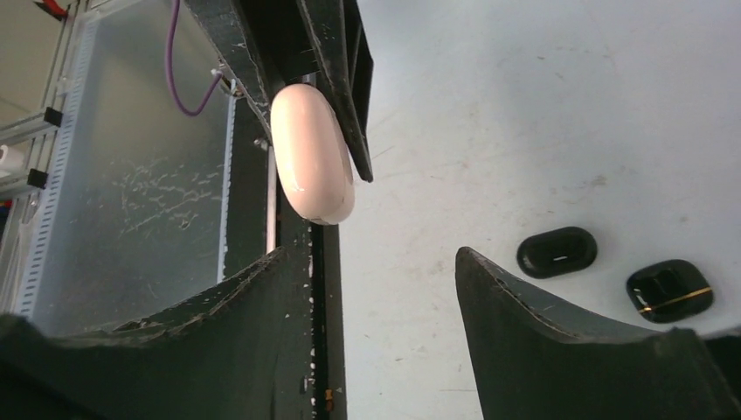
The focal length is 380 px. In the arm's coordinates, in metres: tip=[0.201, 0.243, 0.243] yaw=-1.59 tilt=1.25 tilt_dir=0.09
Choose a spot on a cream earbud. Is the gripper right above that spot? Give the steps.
Cream earbud: at (312, 159)
Going straight down, the gripper lands at: (453, 309)
Gap right in the image ≈ -0.008 m
Gap up in the image ≈ 0.026 m
Image right, in the arm's axes = (cos(yaw), sin(yaw)) = (cos(-1.59), sin(-1.59)) = (-0.019, -1.000)
Image up, in the arm's axes = (-sin(yaw), cos(yaw)) = (1.000, -0.019)
Move = gap right * image right + gap up * image up = -0.008 * (-0.019, -1.000) + 0.026 * (1.000, -0.019) = (0.026, 0.008) m
Goal = tip + move = (0.201, 0.243) + (0.026, 0.008) = (0.227, 0.251) m
Distance to move = sqrt(0.026^2 + 0.008^2) = 0.027 m
Lined up (within 0.02 m)? 0.027 >= 0.02, so no
